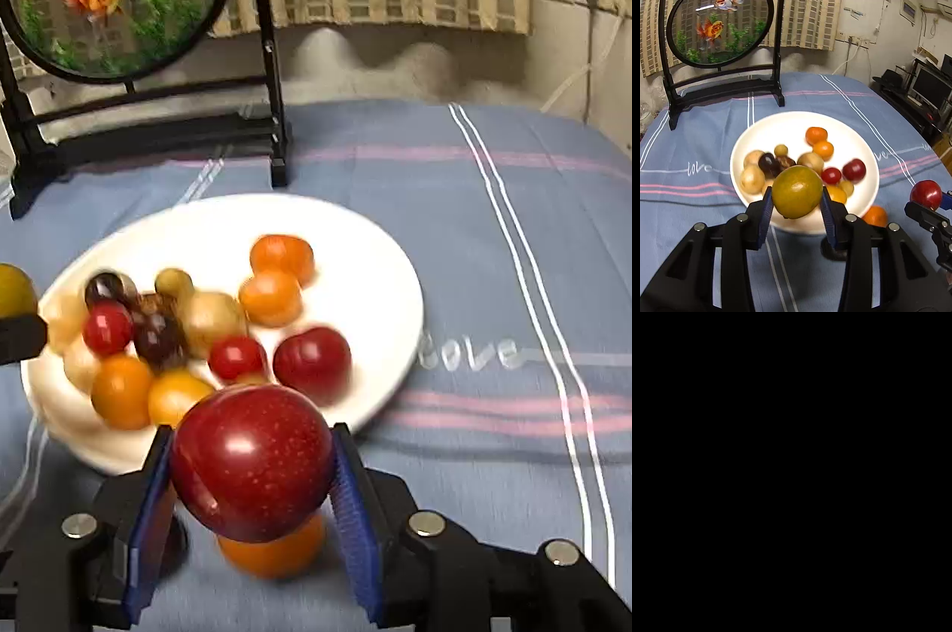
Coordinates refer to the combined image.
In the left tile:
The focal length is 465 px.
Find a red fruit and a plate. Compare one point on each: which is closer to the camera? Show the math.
Red fruit: at (252, 464), depth ≈ 9.0 cm
Plate: at (337, 228), depth ≈ 33.5 cm
Comparison: 9.0 < 33.5
Answer: red fruit
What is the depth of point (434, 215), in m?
0.365
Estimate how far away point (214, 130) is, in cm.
50.9
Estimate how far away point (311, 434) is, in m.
0.097
